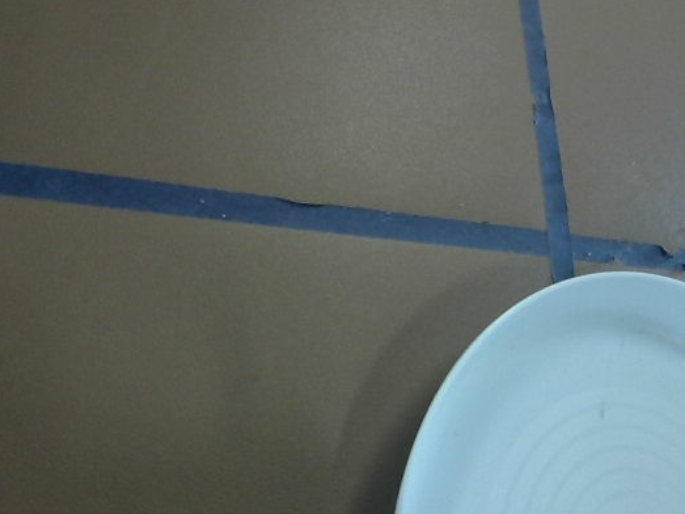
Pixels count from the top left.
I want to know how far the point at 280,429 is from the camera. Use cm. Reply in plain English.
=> That's 17.4 centimeters.
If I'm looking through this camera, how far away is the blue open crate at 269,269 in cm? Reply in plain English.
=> I can't find the blue open crate in this picture.
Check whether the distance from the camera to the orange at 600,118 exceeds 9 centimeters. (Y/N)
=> There isn't an orange in this view.
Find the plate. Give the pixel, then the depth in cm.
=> 597,447, 19.7 centimeters
